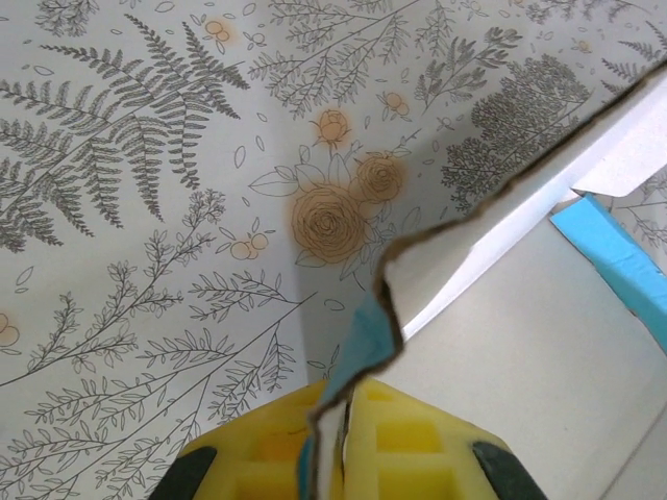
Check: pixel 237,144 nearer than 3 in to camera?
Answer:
nope
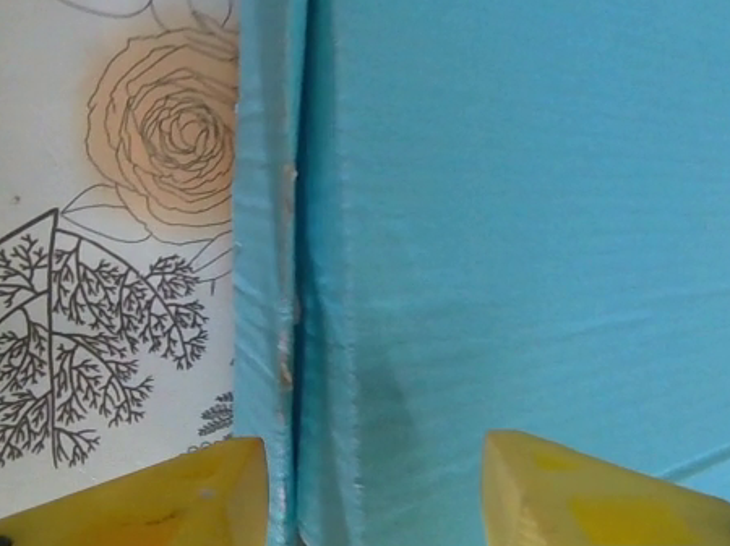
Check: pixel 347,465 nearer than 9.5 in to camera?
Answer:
yep
